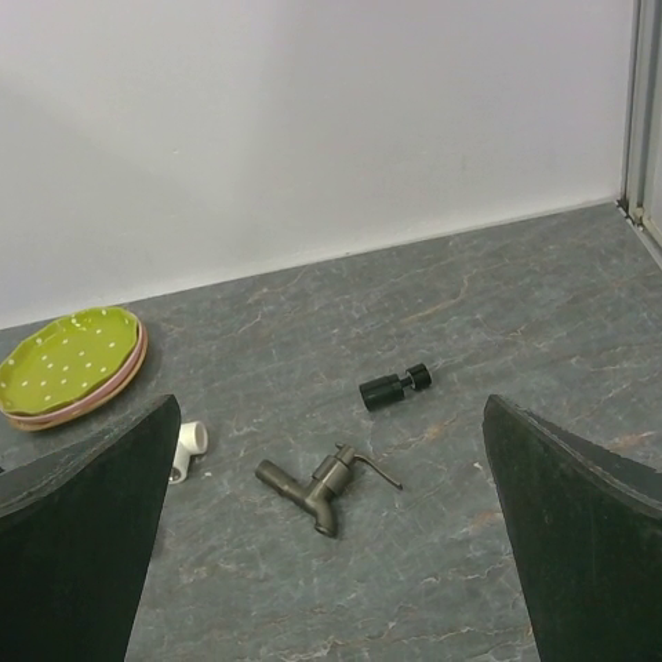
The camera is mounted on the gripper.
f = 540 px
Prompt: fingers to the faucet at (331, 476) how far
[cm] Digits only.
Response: 34.0

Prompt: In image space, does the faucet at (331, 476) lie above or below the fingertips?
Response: below

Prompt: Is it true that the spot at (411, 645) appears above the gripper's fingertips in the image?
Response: no

